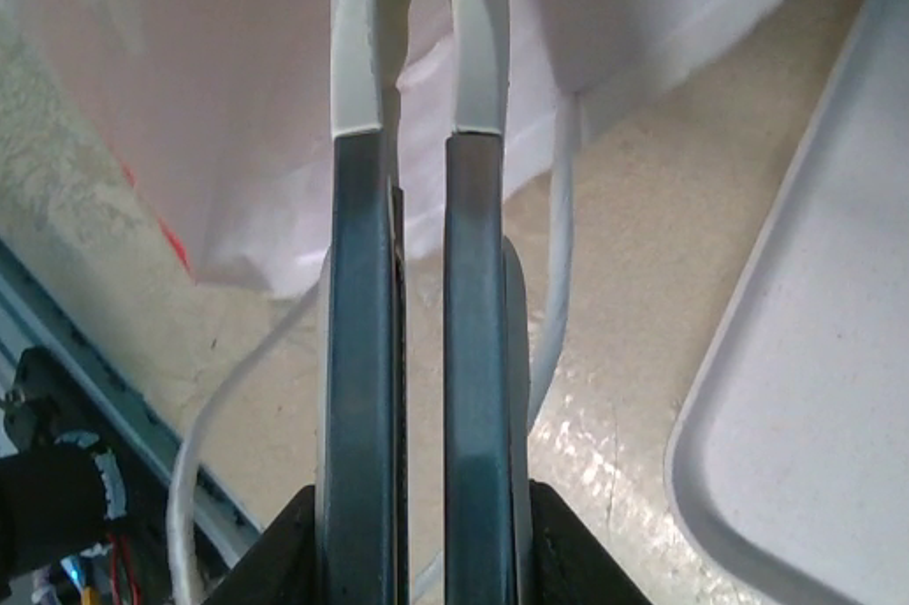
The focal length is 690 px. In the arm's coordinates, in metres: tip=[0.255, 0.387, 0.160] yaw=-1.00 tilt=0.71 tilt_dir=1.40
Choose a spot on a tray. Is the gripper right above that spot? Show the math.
Tray: at (823, 465)
Spot straight below the gripper: (679, 372)
Offset right in the picture ≈ 0.041 m
Offset up in the picture ≈ -0.024 m
Picture right, in the arm's axes = (cos(yaw), sin(yaw)) = (cos(-1.00), sin(-1.00)) = (0.540, -0.841)
Picture up, in the arm's axes = (-sin(yaw), cos(yaw)) = (0.841, 0.540)
Move = offset right × picture right + offset up × picture up = 0.041 × (0.540, -0.841) + (-0.024) × (0.841, 0.540) = (0.002, -0.047) m
Target = tip + move = (0.255, 0.387) + (0.002, -0.047) = (0.257, 0.340) m
Length of the move = √(0.002² + (-0.047)²) = 0.047 m
Lined up (within 0.02 m)? 0.047 ≥ 0.02, so no
